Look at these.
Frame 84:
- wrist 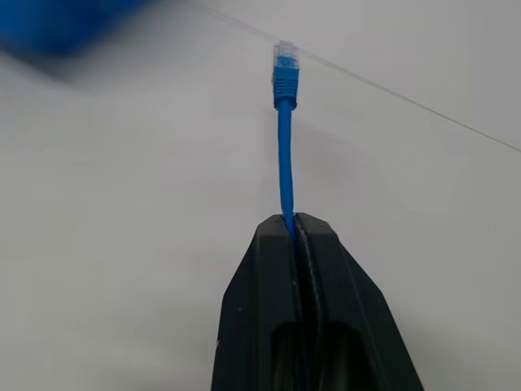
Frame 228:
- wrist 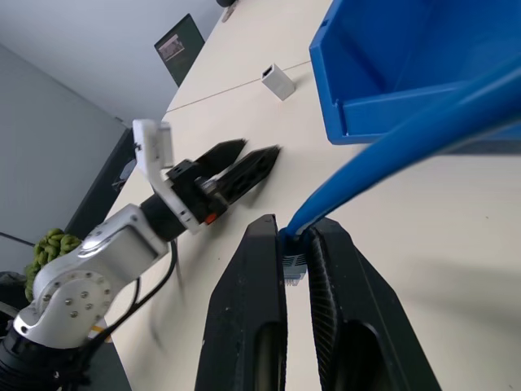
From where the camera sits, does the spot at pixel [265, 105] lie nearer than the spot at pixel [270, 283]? No
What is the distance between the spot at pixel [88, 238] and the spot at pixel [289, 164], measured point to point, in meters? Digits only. 0.188
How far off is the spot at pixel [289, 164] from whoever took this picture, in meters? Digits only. 0.291
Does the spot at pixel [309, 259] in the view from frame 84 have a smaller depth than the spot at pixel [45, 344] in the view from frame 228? Yes
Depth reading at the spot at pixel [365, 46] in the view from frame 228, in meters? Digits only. 0.212
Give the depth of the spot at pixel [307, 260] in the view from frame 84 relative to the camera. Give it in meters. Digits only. 0.071
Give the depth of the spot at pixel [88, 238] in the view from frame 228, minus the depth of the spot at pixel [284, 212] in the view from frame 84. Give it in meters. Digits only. 0.185
